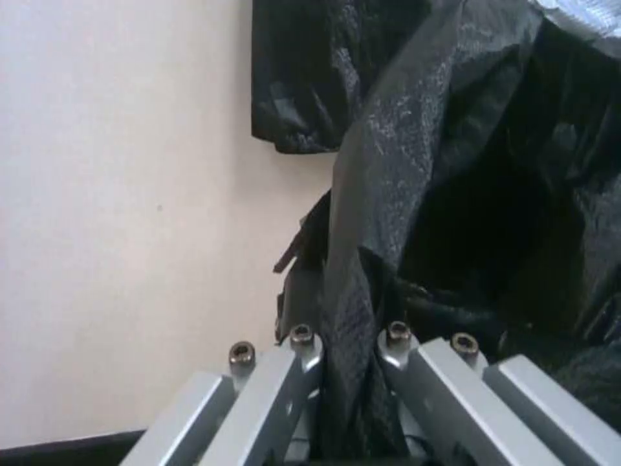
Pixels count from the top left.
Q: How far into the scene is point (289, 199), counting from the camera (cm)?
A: I'd say 43.6 cm.
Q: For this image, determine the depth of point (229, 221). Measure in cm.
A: Approximately 42.6 cm.
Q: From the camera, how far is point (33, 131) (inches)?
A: I'd say 12.9 in.
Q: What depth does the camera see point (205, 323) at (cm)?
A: Roughly 46.3 cm from the viewpoint.
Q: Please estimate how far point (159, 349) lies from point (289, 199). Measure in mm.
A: Estimated: 251 mm.
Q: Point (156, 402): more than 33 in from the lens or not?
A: No
